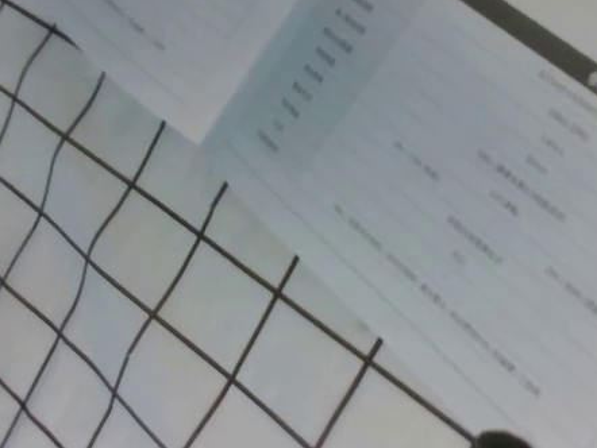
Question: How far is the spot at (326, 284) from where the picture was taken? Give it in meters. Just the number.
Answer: 0.314

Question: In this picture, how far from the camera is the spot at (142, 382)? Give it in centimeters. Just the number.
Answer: 36.5

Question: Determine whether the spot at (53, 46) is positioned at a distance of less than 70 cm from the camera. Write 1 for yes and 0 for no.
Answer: 1

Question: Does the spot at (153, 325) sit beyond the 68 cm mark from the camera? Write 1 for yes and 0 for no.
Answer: 0

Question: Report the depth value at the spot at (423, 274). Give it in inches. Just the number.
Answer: 11.4

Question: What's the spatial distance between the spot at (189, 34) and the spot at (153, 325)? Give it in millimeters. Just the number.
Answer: 128

